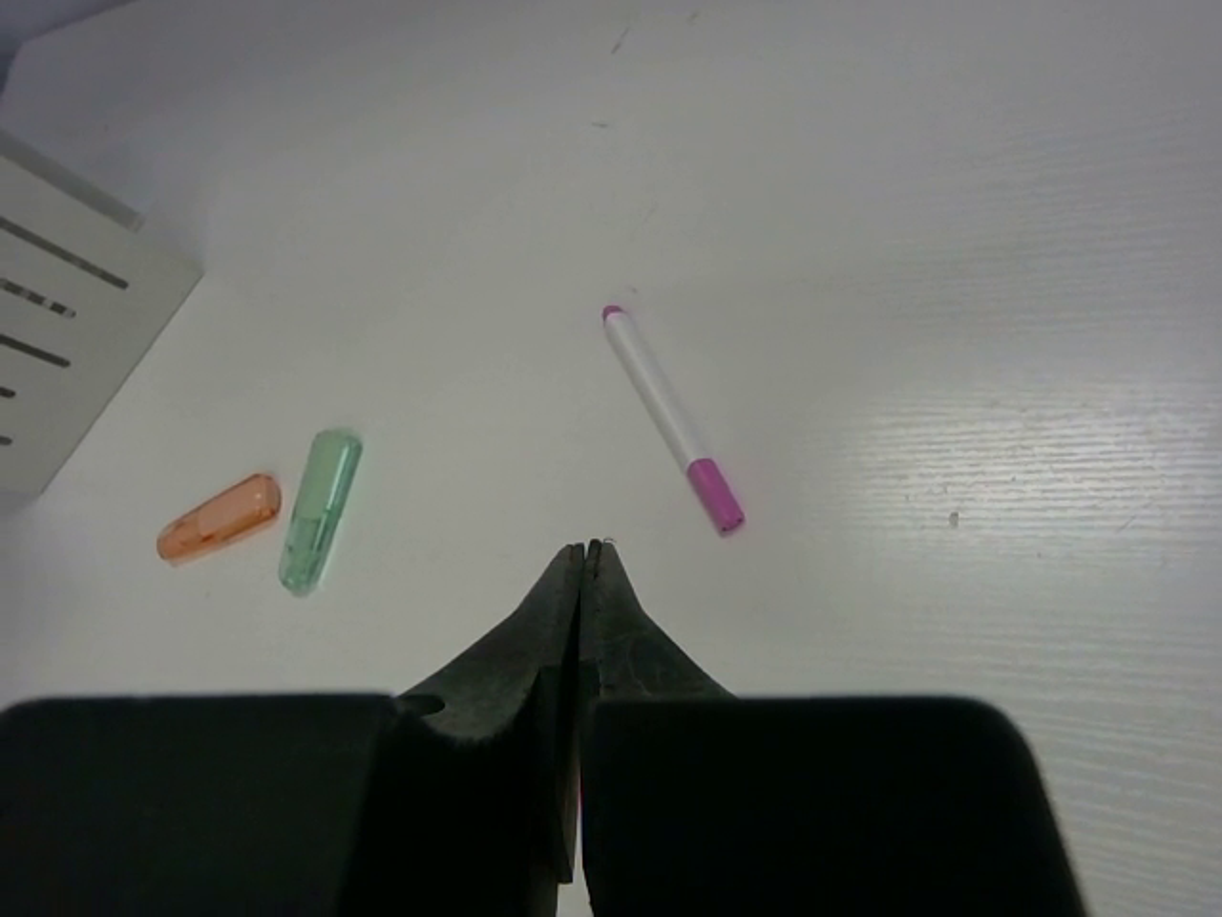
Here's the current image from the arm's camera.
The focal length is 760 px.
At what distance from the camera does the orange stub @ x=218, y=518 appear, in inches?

Depth: 16.1 inches.

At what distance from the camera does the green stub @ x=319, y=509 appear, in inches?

Depth: 15.2 inches.

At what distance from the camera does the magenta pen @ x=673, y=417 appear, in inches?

Depth: 13.0 inches.

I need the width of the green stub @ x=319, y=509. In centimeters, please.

Approximately 2.5 centimeters.

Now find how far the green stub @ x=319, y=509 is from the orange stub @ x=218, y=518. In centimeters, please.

7.0 centimeters or so.

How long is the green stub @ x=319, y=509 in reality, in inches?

Around 3.5 inches long.

